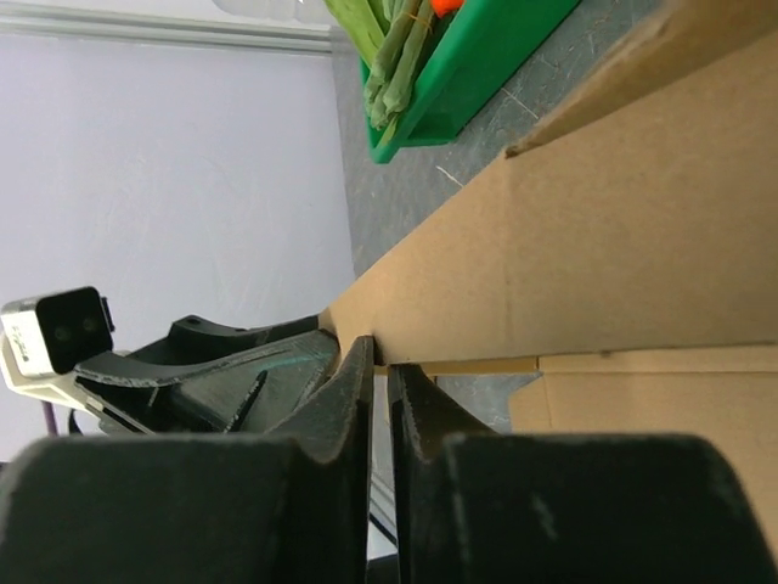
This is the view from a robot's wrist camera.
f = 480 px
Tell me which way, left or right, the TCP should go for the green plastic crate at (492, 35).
right
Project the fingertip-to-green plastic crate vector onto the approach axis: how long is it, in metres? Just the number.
0.163
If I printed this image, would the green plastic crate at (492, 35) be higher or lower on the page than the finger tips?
higher
